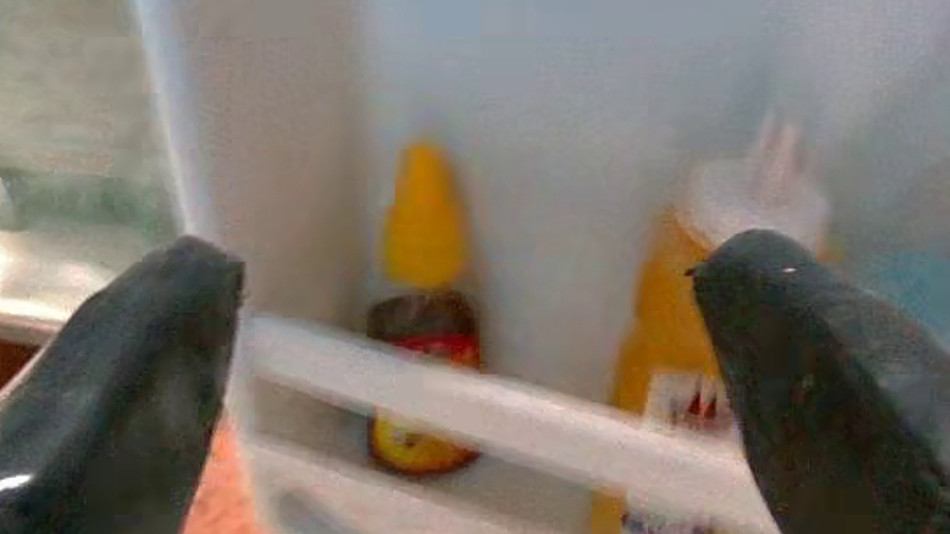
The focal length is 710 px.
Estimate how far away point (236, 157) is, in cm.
21.4
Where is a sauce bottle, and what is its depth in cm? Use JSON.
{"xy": [429, 317], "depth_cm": 27.3}
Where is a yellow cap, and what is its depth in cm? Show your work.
Pixel: (425, 229)
Opposite edges: (424, 143), (424, 287)
Apparent size = 287 - 143 = 144 px
True size ~ 5.4 cm
Depth = focal length * true size / apparent size = 710 * 5.4 / 144 = 26.6 cm
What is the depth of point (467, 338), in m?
0.278
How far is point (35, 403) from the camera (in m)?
0.061
